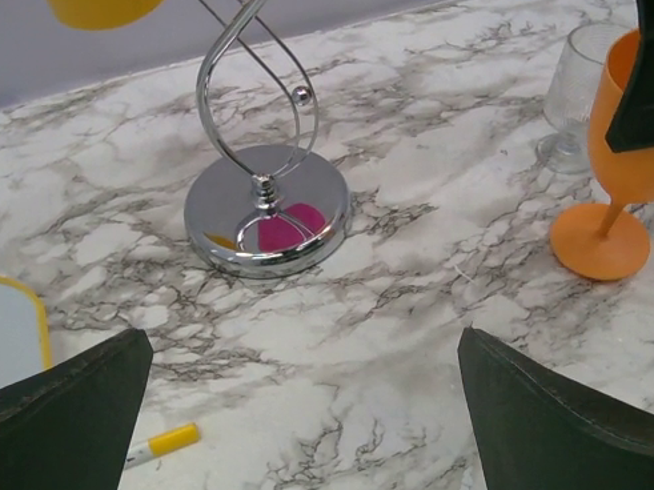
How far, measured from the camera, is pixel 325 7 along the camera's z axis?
0.677 meters

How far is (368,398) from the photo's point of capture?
1.163 ft

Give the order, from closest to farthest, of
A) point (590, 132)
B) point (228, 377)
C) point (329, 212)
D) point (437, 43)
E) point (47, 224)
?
1. point (590, 132)
2. point (228, 377)
3. point (329, 212)
4. point (47, 224)
5. point (437, 43)

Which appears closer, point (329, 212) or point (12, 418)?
point (12, 418)

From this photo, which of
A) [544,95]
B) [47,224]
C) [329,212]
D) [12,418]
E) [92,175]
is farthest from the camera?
[544,95]

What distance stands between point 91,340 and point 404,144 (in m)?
0.338

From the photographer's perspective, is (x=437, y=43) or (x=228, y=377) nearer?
(x=228, y=377)

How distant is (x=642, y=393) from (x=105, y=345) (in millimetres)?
360

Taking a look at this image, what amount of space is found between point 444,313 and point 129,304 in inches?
9.73

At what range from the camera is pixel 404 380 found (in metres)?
0.363

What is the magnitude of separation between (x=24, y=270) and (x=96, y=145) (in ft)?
0.540

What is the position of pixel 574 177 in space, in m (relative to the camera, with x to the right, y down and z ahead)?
(0.231, -0.062, 0.489)

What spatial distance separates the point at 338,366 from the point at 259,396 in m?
0.060

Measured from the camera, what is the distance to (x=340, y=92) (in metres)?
0.590

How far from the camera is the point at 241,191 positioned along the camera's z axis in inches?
18.02

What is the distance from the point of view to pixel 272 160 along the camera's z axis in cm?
48.2

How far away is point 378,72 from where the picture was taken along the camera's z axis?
0.614m

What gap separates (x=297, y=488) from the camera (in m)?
0.318

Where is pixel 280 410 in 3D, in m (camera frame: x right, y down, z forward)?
(-0.032, 0.114, 0.352)

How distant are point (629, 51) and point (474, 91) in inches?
10.54

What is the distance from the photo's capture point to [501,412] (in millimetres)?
114

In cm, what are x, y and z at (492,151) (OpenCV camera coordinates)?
(16.2, -9.2, 51.7)

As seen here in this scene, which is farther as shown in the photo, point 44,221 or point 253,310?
point 44,221
